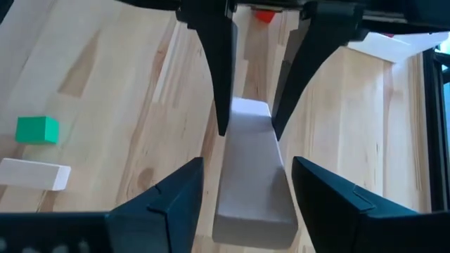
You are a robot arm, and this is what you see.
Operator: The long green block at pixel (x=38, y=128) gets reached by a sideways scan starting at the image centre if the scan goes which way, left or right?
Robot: left
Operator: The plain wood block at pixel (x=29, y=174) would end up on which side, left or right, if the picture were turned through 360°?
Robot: left
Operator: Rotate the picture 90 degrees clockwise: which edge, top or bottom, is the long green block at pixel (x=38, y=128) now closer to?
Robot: top
